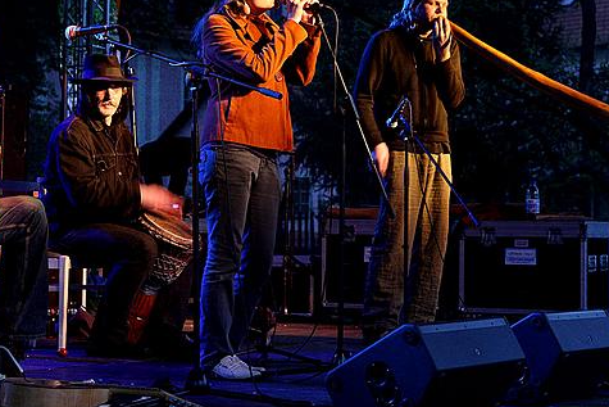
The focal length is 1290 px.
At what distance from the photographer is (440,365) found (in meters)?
3.69

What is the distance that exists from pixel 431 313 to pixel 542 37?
15204 mm

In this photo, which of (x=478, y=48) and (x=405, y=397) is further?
(x=478, y=48)

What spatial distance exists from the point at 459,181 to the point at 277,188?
13100 mm

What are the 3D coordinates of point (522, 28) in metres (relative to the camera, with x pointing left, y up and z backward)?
(-3.31, 2.65, -19.62)

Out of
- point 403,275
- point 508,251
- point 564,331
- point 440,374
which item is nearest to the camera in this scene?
point 440,374

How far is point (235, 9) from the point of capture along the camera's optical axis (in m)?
5.16

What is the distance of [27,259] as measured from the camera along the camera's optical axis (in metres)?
4.75

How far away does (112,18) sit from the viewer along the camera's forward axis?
10.5 m

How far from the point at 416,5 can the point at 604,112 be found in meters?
0.92

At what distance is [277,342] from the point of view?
7747 mm

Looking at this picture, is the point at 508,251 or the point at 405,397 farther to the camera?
the point at 508,251

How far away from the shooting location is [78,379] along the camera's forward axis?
5324 millimetres

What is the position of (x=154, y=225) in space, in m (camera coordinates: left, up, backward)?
(0.77, -0.11, -6.55)

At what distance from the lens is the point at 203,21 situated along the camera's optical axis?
5106 mm

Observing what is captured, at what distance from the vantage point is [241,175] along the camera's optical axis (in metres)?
5.04

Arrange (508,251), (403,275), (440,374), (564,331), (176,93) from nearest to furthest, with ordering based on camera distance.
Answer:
(440,374) < (564,331) < (403,275) < (508,251) < (176,93)

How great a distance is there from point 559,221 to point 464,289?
2.78 feet

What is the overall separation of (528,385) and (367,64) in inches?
63.8

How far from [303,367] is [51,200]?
5.58ft

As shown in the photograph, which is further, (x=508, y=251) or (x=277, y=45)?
(x=508, y=251)

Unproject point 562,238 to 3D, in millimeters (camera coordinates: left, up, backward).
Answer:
(-1843, -246, -9292)

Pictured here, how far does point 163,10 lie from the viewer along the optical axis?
20631 millimetres
